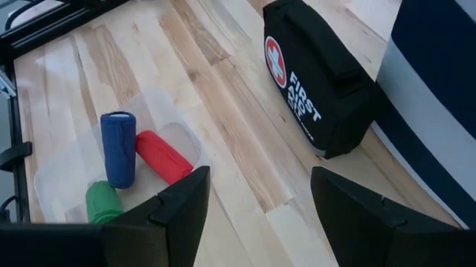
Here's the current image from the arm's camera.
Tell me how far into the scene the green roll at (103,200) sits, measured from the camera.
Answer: 28.5 centimetres
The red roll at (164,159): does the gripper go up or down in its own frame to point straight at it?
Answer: down
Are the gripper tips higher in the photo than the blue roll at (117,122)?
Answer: no
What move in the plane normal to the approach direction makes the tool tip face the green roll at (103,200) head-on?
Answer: 17.3 centimetres to the left and 11.8 centimetres down
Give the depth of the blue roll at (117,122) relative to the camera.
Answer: 29.9 centimetres
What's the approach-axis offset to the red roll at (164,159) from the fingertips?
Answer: 19.4 centimetres
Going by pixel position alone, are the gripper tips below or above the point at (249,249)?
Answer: above
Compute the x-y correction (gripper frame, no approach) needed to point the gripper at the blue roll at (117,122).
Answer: 16.1 centimetres to the left and 3.4 centimetres down
